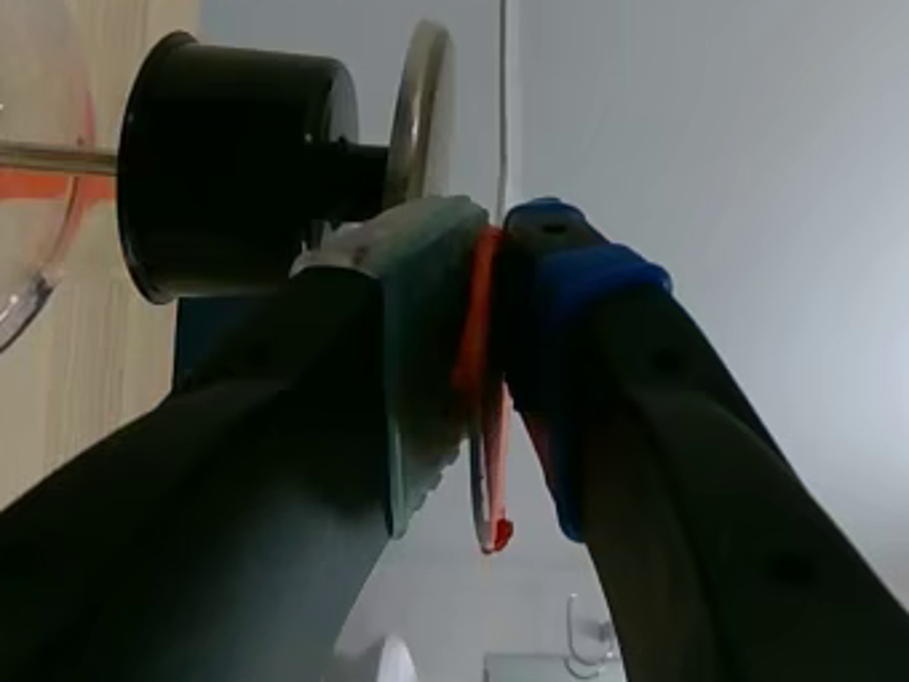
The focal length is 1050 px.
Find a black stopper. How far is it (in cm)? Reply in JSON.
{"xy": [241, 207], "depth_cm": 14.1}
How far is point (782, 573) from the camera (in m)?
0.066
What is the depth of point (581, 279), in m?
0.101
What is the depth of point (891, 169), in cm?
148.1
